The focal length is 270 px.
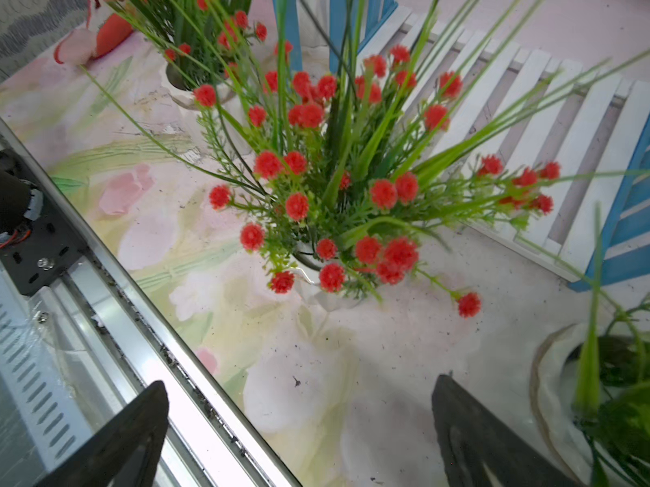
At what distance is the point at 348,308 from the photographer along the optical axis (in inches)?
9.53

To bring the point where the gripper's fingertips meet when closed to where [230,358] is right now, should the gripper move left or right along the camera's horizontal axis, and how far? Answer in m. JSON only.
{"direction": "left", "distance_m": 0.072}

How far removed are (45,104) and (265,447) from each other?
0.490 m

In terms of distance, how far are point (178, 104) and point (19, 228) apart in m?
0.213

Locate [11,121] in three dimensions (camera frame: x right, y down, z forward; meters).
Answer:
(-0.427, -0.155, 0.326)

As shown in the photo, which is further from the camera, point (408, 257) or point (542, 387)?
point (542, 387)

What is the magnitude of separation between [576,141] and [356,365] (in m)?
0.287

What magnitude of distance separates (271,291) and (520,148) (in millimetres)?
272

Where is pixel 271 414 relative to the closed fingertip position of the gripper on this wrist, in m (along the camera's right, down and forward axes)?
(-0.033, 0.076, 0.117)

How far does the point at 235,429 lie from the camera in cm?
20.8

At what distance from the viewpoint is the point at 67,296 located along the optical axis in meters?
0.245

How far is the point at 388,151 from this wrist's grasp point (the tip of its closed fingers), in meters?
0.103

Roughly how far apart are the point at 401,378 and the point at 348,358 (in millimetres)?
42

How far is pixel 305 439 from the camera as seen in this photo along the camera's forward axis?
0.207 m

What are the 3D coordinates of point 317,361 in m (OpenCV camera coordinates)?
(-0.008, 0.091, 0.227)

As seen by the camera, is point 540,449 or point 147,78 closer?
point 540,449

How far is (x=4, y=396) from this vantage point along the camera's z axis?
0.211 meters

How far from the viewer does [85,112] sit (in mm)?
330

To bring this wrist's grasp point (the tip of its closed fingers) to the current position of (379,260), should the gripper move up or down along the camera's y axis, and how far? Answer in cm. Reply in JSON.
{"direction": "up", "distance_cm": 4.4}

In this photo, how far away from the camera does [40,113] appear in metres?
0.331

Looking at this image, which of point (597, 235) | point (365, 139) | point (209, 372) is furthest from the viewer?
point (597, 235)

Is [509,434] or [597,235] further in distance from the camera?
[597,235]

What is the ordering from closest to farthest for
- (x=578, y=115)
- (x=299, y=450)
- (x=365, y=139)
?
1. (x=365, y=139)
2. (x=299, y=450)
3. (x=578, y=115)

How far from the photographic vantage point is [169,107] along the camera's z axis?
330 mm

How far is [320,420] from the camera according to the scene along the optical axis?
0.696ft

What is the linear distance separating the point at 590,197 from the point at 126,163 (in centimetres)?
47.3

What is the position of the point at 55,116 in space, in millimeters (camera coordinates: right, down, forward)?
(-363, -160, 328)
